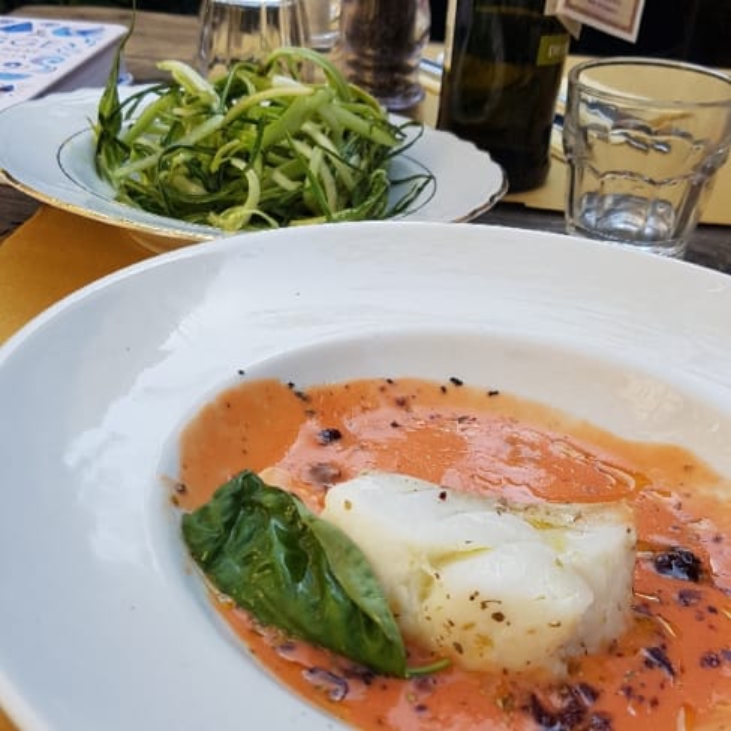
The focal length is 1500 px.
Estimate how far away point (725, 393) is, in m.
0.440
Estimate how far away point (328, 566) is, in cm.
35.7
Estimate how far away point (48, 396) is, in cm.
38.1
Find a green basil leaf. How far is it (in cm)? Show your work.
Position in the image: (294, 572)
Edges: (207, 504), (405, 659)
Apparent size = sqrt((405 - 207)^2 + (659 - 504)^2) = 251 px
True size: about 6.0 cm
Depth = focal length * true size / apparent size = 1500 * 6.0 / 251 = 35.9 cm
